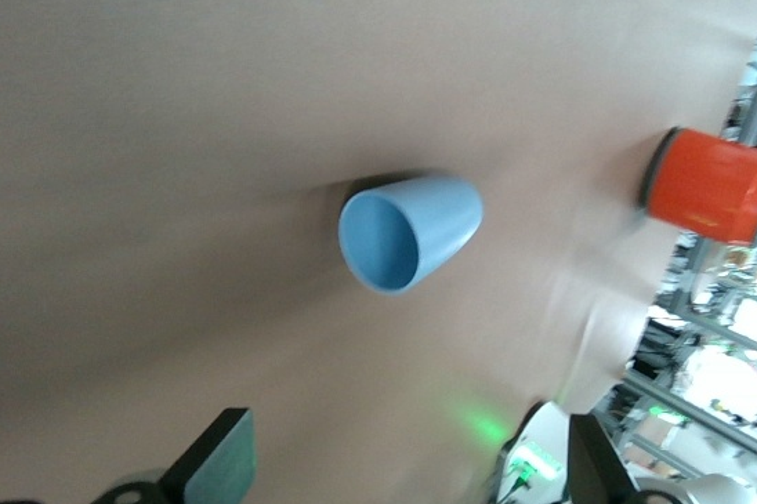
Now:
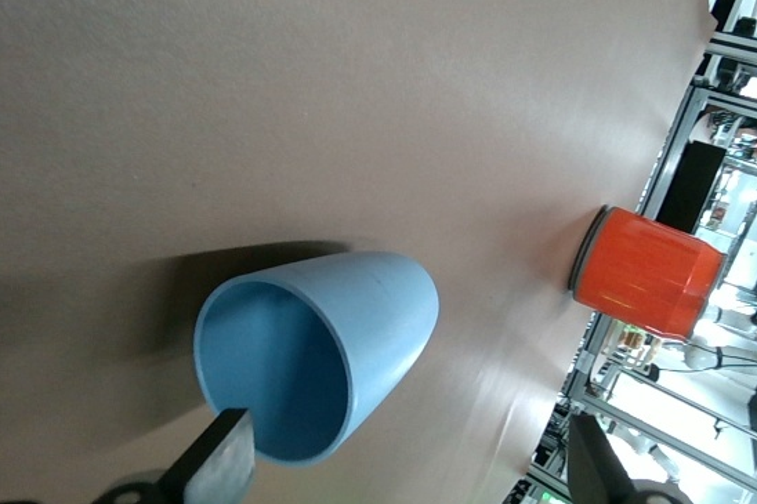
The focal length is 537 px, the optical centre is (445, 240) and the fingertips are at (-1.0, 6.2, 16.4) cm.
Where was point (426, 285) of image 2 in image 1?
[472, 196]
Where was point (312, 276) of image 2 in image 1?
[400, 191]
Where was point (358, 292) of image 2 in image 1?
[425, 198]
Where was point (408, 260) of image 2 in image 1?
[462, 180]
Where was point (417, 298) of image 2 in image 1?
[464, 204]
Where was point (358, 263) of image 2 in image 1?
[428, 182]
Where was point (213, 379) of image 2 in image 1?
[348, 248]
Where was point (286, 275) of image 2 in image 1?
[385, 190]
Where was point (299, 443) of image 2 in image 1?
[395, 283]
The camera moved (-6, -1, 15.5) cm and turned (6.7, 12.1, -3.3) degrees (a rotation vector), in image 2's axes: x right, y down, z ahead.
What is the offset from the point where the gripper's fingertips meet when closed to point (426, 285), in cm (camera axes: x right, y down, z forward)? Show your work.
Same point in image 1: (472, 196)
Lens distortion: small
Without the rotation = (472, 196) rotated by (-6.7, -12.1, 3.3) degrees = (359, 257)
Parallax in x = 359 - 426 = -67 px
Pixels from centre = 359 - 445 = -86 px
Depth = (focal length * move right - pixels from centre * move ahead) / parallax = (537 * (-6) - (-86) * 15.5) / (-67) = (-3222 - (-1333)) / (-67) = -1889 / (-67) = 28.2 cm
Right of the camera = (x - centre x) * depth / focal length = (426 - 445) * 28.2 / 537 = -1.0 cm
Down from the camera = (y - centre y) * depth / focal length = (285 - 240) * 28.2 / 537 = 2.4 cm
Offset = (right, down, depth) - fingertips = (-1.0, 2.4, 28.2) - (-1.0, 6.2, 16.4) = (0.0, -3.8, 11.8) cm
Between the fingers? no
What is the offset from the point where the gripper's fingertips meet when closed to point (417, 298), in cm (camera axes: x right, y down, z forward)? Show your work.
Same point in image 1: (464, 204)
Lens distortion: small
Without the rotation = (464, 204) rotated by (-6.7, -12.1, 3.3) degrees = (350, 265)
Parallax in x = 350 - 417 = -67 px
Pixels from centre = 350 - 445 = -95 px
Depth = (focal length * move right - pixels from centre * move ahead) / parallax = (537 * (-6) - (-95) * 15.5) / (-67) = (-3222 - (-1472.5)) / (-67) = -1749.5 / (-67) = 26.1 cm
Right of the camera = (x - centre x) * depth / focal length = (417 - 445) * 26.1 / 537 = -1.4 cm
Down from the camera = (y - centre y) * depth / focal length = (298 - 240) * 26.1 / 537 = 2.8 cm
Offset = (right, down, depth) - fingertips = (-1.4, 2.8, 26.1) - (-1.0, 6.2, 16.4) = (-0.4, -3.4, 9.7) cm
Between the fingers? no
